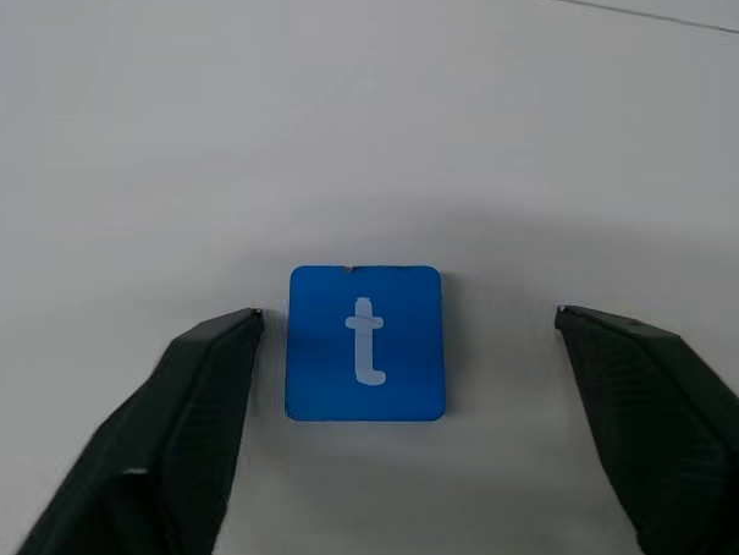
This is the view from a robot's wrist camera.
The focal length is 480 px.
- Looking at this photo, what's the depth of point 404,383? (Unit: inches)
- Close to 4.1 in.
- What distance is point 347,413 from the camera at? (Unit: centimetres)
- 10.1 cm.
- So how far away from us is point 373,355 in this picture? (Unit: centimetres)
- 10.6 cm.
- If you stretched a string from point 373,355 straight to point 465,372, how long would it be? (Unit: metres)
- About 0.030 m apart.
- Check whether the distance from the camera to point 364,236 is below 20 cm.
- Yes.
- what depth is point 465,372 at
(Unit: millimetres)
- Roughly 123 mm.
